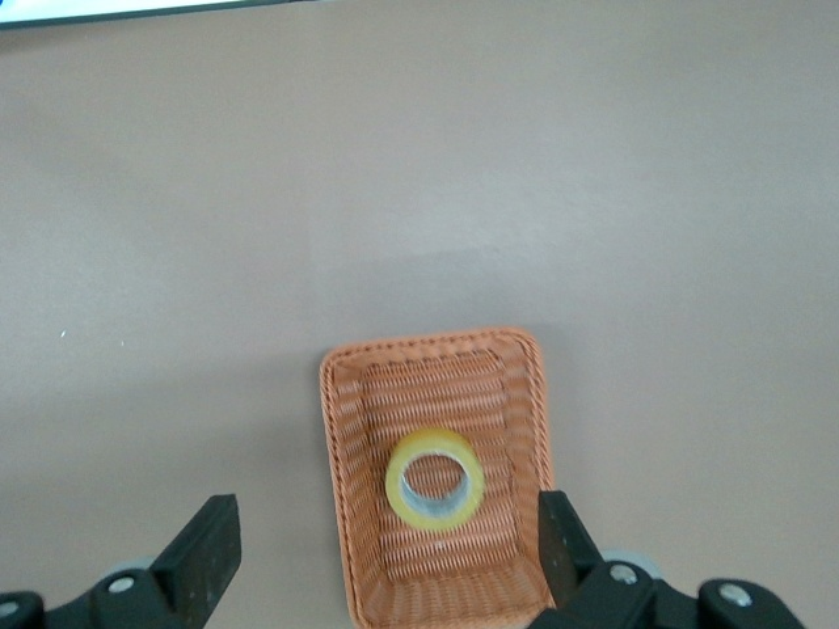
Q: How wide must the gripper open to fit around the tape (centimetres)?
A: 11.3 centimeters
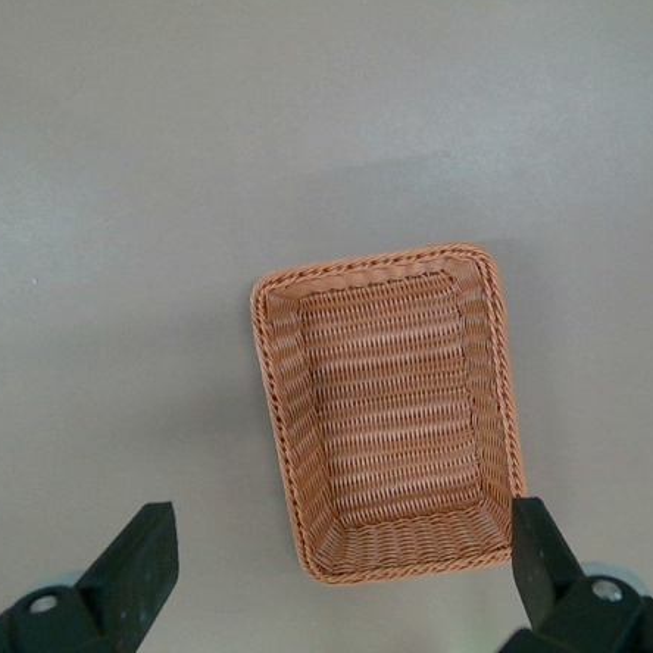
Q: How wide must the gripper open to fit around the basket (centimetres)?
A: 24.3 centimeters
